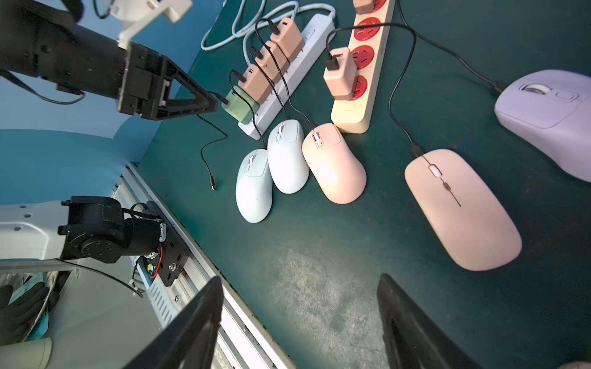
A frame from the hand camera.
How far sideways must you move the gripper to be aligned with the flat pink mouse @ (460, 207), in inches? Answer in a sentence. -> The sideways correction needed to align the end effector with the flat pink mouse @ (460, 207) is 6.1in right.
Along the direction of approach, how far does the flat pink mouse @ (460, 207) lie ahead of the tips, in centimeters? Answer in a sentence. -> Looking down the gripper's axis, the fingertips are behind the flat pink mouse @ (460, 207) by 10.1cm.
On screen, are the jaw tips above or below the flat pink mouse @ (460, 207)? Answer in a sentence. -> The jaw tips appear below the flat pink mouse @ (460, 207) in the image.
